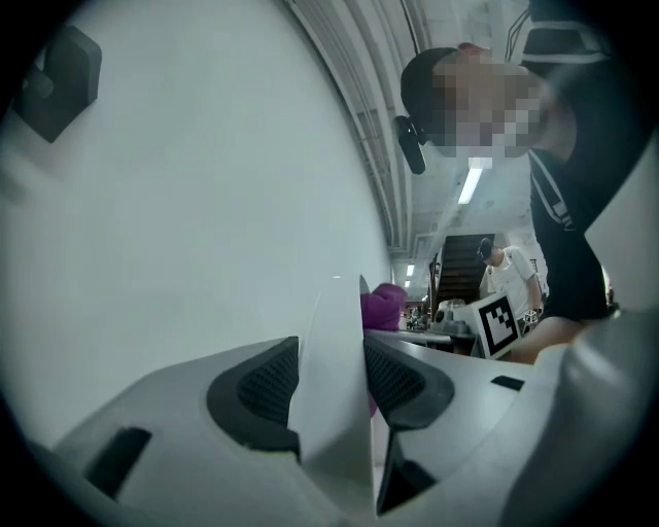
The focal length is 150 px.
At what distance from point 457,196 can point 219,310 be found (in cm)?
310.9

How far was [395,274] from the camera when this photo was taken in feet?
17.207

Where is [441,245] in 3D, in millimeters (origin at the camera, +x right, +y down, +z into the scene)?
(2780, -443, 3393)

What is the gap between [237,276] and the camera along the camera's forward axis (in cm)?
29.6

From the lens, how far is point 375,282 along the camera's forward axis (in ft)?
5.862

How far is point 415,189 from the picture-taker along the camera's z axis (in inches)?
83.38

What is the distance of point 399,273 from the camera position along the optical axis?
16.860 feet

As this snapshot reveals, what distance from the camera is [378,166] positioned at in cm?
165.7

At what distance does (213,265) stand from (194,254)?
4.2 centimetres

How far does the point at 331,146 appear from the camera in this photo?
78.1cm

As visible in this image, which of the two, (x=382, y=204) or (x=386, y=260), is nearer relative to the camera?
(x=382, y=204)

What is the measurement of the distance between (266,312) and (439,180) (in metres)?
2.670

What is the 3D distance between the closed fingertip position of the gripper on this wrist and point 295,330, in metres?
0.394

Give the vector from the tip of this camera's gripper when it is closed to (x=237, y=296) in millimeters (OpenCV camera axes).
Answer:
(-199, 17, 182)

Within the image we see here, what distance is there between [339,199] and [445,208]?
8.363ft

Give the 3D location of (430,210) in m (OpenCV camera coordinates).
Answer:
(1.823, -0.953, 2.444)

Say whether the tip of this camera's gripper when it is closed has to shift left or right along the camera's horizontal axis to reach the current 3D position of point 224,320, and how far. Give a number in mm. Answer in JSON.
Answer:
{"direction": "left", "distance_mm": 212}

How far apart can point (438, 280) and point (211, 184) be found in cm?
483.8

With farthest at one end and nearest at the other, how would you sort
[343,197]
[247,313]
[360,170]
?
[360,170]
[343,197]
[247,313]

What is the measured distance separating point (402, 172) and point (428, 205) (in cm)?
111.8

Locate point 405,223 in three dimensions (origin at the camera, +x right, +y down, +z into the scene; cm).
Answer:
(136.6, -71.5, 261.8)

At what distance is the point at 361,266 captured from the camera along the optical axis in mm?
1239

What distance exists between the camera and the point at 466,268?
3.166 metres

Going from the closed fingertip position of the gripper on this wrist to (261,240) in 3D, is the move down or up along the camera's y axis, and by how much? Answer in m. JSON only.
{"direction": "up", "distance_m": 0.109}

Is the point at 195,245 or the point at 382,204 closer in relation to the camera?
the point at 195,245

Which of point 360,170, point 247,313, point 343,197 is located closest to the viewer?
point 247,313
